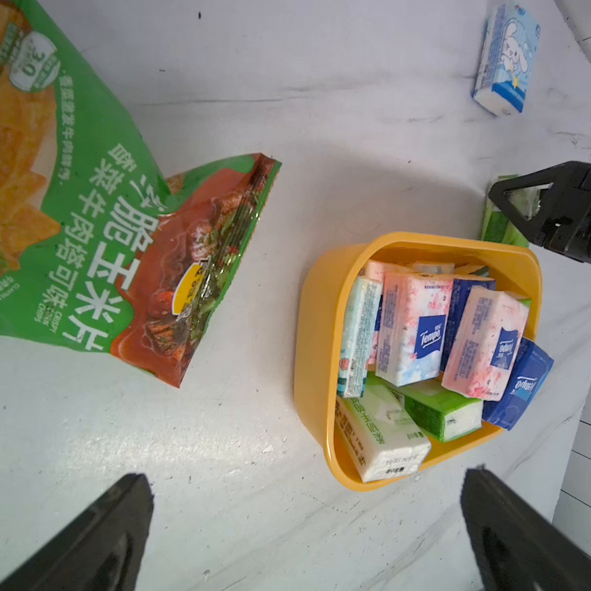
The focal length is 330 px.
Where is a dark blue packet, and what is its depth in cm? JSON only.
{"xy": [520, 385], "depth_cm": 27.7}
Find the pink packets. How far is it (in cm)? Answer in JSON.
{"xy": [414, 328], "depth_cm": 23.1}
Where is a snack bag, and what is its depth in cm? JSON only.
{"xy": [52, 205], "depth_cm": 12.4}
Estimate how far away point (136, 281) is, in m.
0.14
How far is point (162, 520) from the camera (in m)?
0.22
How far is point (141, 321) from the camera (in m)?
0.15
